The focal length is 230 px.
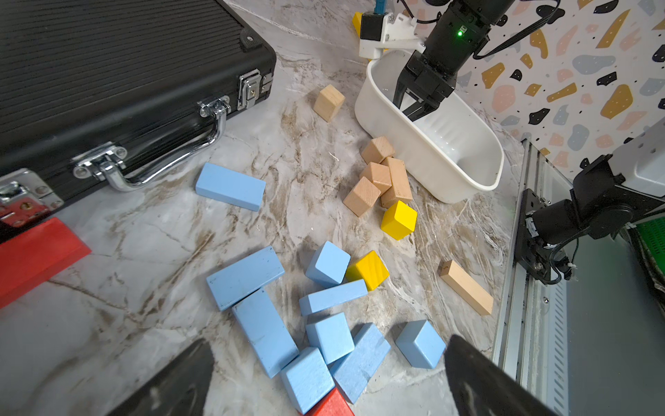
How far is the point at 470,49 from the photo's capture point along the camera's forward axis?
280 mm

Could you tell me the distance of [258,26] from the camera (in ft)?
1.216

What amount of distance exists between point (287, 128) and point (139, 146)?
0.164 m

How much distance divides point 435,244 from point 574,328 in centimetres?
28.6

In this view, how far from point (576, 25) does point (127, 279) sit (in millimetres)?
840

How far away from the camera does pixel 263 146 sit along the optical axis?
0.282m

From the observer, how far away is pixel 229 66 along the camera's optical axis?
22.7cm

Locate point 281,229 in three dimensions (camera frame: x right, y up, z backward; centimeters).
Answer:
(-5.1, -1.3, -24.9)

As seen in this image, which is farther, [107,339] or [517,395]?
[107,339]

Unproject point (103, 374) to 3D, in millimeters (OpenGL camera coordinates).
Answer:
(-151, -99, -156)

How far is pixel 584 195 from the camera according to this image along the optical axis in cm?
36.0

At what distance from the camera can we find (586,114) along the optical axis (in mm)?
551

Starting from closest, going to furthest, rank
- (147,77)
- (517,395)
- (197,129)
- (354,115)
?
1. (517,395)
2. (147,77)
3. (197,129)
4. (354,115)

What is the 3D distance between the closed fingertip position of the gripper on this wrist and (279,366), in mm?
116

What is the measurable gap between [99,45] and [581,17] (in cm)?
78.8

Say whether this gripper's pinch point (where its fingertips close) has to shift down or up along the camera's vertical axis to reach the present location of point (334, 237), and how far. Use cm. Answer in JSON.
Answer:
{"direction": "up", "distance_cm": 2.7}

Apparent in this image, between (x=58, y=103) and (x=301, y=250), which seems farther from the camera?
(x=301, y=250)

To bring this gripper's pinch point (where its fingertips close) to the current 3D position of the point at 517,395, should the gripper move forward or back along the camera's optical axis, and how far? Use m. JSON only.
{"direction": "back", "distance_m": 0.031}

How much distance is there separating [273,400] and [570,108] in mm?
817

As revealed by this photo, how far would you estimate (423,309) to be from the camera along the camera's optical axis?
0.278 meters

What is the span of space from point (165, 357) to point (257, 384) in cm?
7.1

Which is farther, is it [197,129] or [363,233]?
[363,233]

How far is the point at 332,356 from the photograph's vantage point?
0.189m

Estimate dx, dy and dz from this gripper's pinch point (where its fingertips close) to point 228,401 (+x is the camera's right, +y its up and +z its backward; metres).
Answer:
(-0.076, -0.081, -0.081)

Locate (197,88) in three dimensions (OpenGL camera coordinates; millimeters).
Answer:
(-116, 105, -206)

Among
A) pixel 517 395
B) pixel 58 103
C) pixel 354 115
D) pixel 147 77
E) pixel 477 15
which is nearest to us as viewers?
pixel 517 395

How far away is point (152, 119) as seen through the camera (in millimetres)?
186
